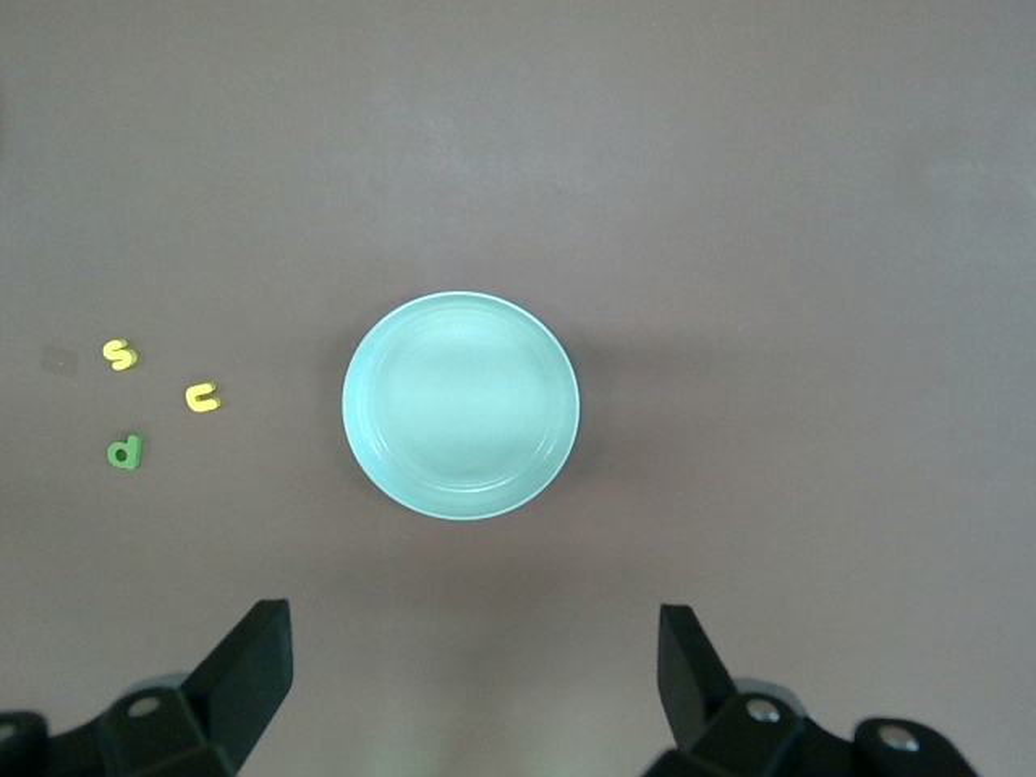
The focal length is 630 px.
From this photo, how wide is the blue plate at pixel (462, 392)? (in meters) 0.198
